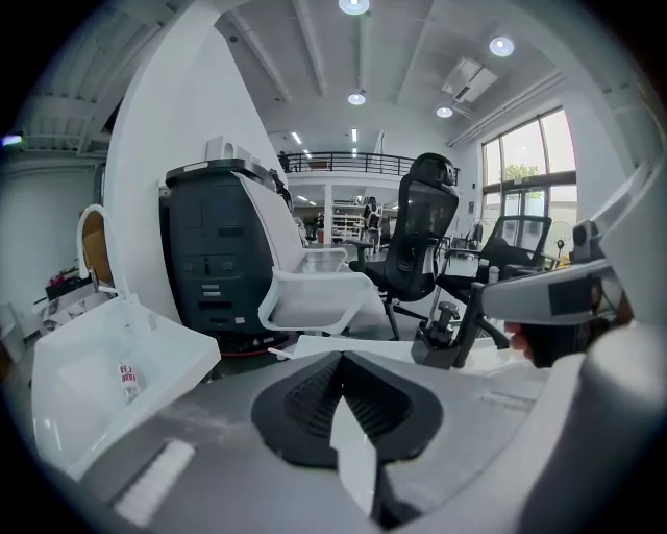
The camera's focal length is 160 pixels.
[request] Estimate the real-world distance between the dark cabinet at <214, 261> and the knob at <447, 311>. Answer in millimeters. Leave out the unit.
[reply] 863
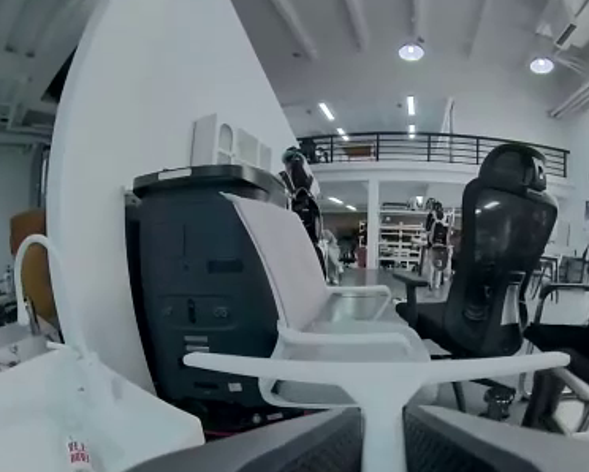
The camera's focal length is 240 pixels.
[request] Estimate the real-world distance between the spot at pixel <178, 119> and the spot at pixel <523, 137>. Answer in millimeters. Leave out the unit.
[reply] 6235
